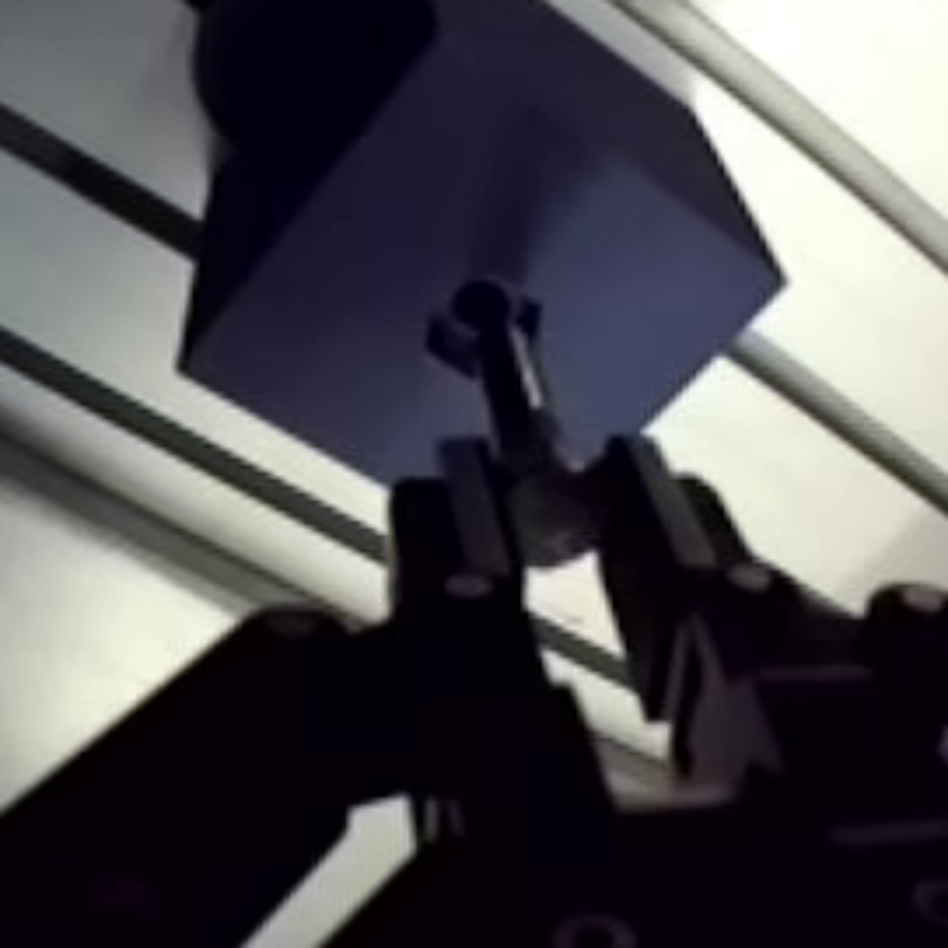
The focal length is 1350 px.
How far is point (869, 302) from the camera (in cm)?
29.9
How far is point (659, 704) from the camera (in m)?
0.145
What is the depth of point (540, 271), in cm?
21.5
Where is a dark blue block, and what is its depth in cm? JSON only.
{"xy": [463, 152], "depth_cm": 20.4}
